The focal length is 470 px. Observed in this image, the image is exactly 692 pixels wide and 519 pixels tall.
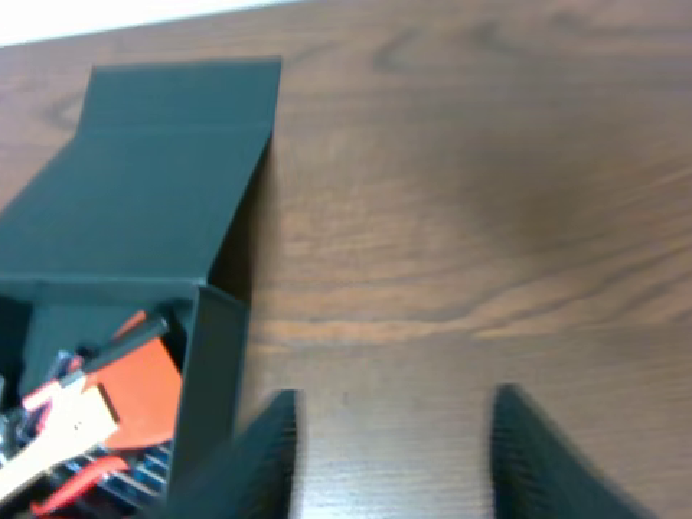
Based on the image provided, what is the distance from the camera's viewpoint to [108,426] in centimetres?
33.3

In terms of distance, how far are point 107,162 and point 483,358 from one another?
1.166ft

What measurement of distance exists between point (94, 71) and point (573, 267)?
486 millimetres

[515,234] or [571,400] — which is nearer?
[571,400]

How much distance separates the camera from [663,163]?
352 mm

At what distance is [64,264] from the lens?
0.332 metres

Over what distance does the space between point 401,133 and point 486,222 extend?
10.7 cm

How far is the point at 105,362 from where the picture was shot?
0.346 metres

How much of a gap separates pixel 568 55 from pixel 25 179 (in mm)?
512

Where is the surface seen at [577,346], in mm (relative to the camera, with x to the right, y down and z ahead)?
(166, 63, 327)

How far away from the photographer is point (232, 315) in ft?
1.152

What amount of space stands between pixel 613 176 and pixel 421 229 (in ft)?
0.513

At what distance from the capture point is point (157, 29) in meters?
0.480

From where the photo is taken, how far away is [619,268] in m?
0.336

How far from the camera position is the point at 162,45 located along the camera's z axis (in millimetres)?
473

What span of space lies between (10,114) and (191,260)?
32.1 centimetres

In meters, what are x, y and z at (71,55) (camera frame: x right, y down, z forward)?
(-0.282, -0.210, 0.491)

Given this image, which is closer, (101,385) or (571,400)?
(571,400)

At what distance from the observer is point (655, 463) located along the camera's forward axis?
0.233ft

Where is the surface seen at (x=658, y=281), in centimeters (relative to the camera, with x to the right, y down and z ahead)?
(22.9, 1.6, 32.9)

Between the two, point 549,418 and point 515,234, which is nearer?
point 549,418
